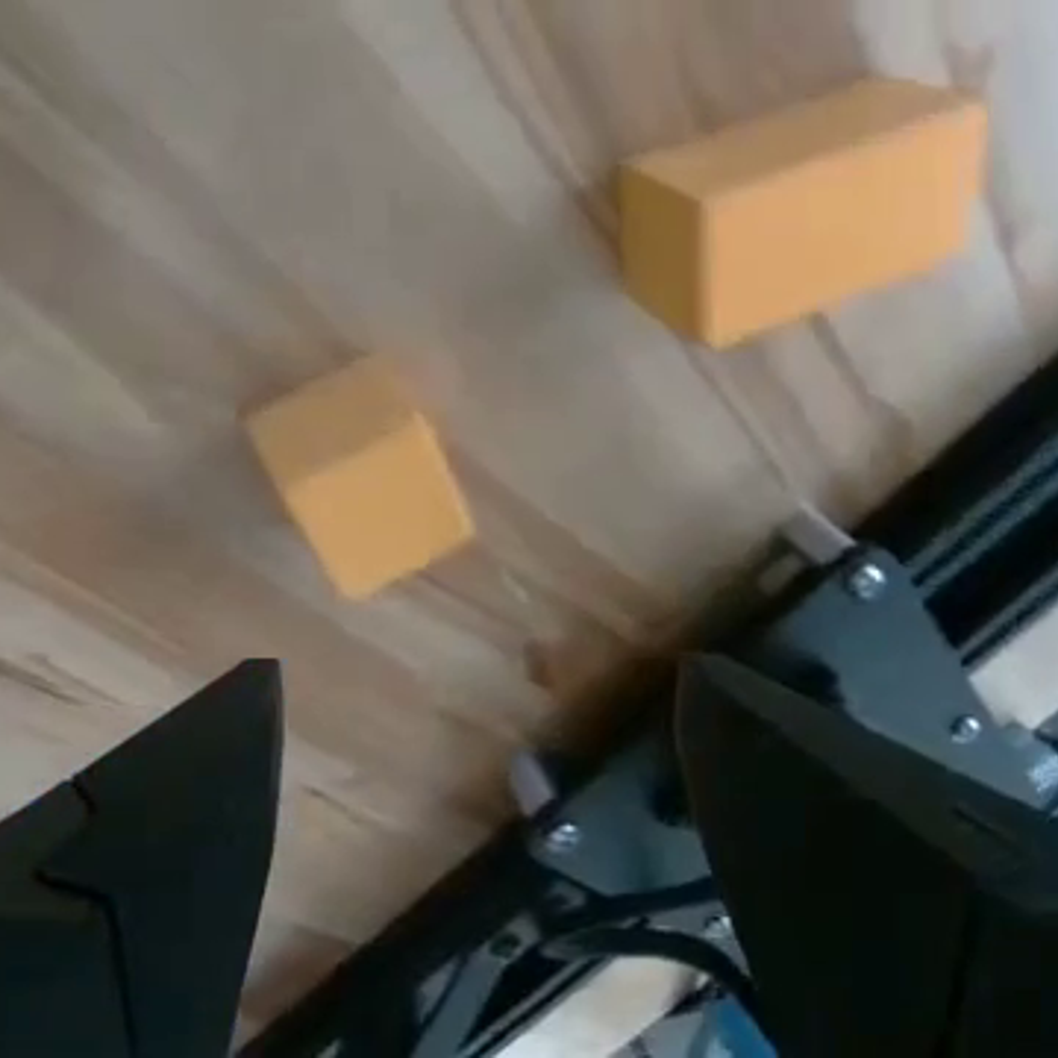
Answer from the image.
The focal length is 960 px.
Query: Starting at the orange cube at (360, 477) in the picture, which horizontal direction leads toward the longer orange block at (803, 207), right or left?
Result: Right
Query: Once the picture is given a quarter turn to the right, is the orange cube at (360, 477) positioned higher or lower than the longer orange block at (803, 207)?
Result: Higher
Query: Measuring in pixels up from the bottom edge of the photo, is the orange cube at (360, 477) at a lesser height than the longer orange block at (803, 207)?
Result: Yes
